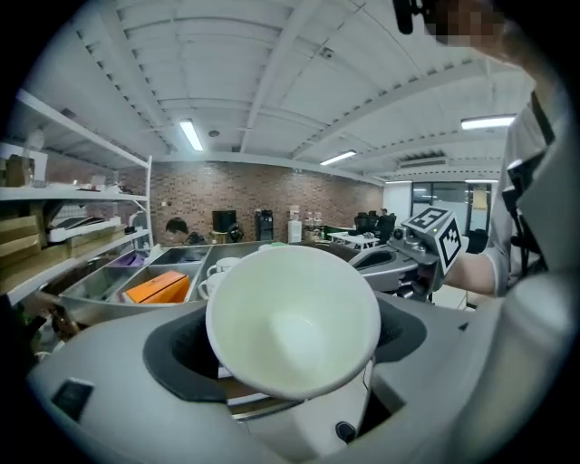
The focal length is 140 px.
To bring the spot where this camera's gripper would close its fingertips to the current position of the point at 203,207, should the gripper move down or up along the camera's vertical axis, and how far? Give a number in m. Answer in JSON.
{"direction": "up", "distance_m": 0.603}

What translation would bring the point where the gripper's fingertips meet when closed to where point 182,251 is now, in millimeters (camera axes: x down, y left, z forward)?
(53, 527, 436)

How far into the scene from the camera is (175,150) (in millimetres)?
2427

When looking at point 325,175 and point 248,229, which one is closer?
point 248,229

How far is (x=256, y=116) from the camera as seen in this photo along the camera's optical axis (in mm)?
1954

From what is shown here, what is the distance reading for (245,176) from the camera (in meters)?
3.366

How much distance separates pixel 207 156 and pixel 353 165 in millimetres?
4540

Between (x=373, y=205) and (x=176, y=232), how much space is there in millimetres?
7014

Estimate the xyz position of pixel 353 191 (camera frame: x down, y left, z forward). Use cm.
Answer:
(-153.0, -253.8, 512.6)

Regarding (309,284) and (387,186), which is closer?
(309,284)

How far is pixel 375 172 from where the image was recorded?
15.407 feet

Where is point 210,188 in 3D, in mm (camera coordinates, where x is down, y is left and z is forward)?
(-1029, 1999, 3024)

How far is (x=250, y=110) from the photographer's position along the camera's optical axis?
5.269 feet

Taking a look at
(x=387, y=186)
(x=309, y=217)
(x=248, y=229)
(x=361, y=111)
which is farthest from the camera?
(x=387, y=186)

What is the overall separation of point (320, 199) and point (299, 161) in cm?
140.6

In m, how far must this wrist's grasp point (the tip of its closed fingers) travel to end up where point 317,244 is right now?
0.722

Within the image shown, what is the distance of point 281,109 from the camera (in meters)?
1.809

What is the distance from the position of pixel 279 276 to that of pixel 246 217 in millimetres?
3637

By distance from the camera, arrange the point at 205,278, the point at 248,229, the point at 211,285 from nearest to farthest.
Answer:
the point at 211,285 < the point at 205,278 < the point at 248,229

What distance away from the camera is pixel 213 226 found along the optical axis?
2914 mm

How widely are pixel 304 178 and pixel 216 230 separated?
2.970m

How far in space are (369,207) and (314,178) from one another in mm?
3252

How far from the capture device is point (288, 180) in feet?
12.780

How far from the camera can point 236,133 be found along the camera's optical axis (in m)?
2.459

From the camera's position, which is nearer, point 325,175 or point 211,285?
point 211,285

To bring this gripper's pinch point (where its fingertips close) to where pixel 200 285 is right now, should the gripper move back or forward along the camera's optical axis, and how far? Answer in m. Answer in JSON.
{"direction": "forward", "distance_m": 0.164}

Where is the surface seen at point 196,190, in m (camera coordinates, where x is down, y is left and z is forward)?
(-0.945, 2.319, 2.871)
